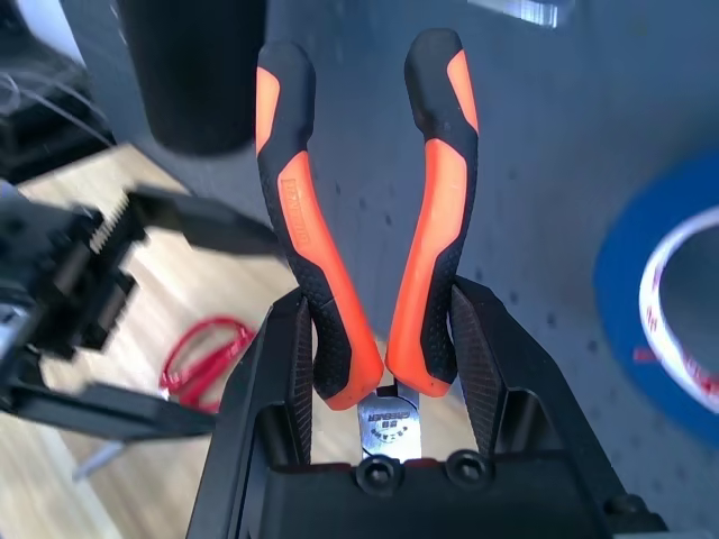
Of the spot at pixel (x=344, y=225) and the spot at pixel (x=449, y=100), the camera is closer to the spot at pixel (x=449, y=100).
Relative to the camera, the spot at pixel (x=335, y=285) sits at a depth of 11.0cm.
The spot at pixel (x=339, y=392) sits 11.2cm from the camera.
